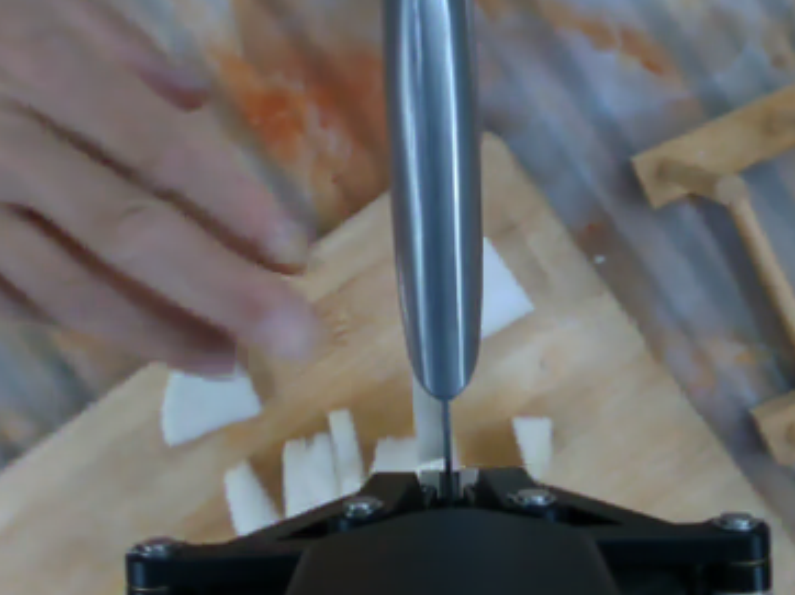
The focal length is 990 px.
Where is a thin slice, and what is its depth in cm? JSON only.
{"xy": [211, 405], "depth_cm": 38.6}
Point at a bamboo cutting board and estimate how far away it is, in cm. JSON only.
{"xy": [104, 488], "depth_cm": 39.8}
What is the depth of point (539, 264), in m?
0.382
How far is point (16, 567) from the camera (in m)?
0.404
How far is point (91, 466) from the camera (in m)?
0.398
